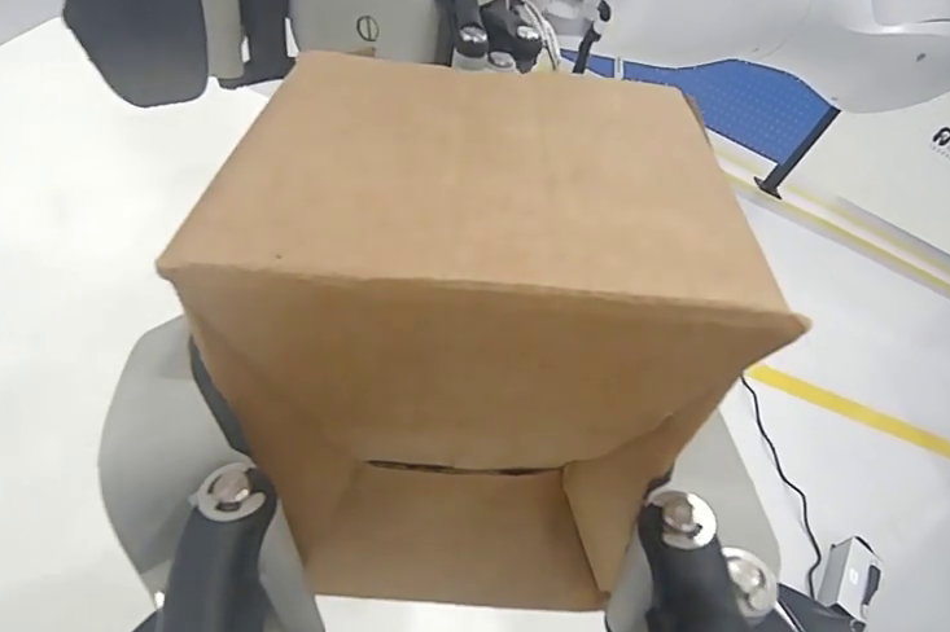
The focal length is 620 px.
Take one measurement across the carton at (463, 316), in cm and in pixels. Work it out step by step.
Actual span ~ 8.1 cm
Edges: (236, 148), (667, 467)
Span in the image = sqrt((667 - 236)**2 + (467 - 148)**2) = 536 px
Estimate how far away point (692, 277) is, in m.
0.077
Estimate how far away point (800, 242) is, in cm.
289.9
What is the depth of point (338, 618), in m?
0.313
